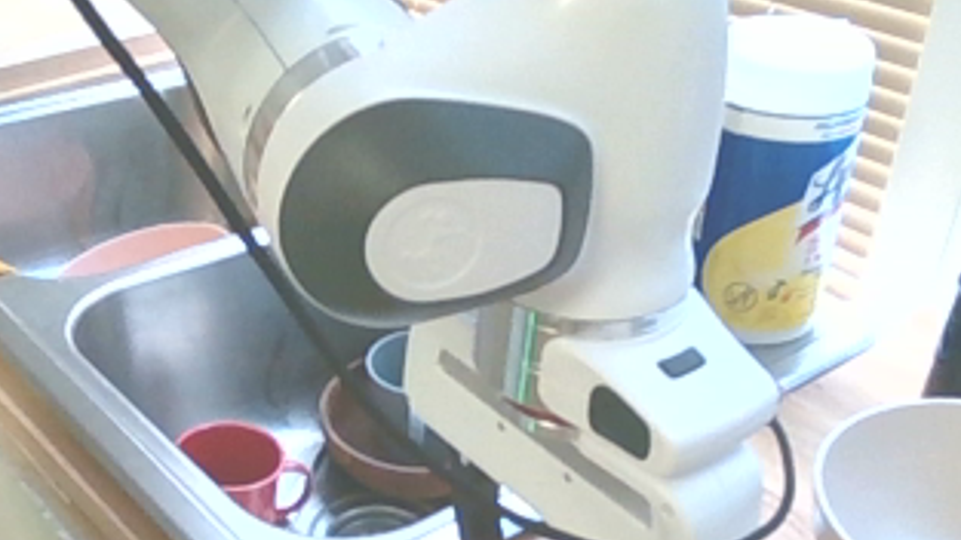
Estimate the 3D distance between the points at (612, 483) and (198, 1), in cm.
25.3
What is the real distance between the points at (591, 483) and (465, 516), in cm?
12.3
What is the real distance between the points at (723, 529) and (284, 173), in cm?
21.9
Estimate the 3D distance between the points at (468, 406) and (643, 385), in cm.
13.0
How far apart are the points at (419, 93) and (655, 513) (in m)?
0.198
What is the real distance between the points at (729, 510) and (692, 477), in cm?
2.2
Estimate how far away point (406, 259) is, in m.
0.402
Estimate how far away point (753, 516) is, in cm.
48.3
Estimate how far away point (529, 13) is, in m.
0.397
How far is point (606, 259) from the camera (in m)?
0.448
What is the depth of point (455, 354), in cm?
57.4
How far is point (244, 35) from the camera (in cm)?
46.1
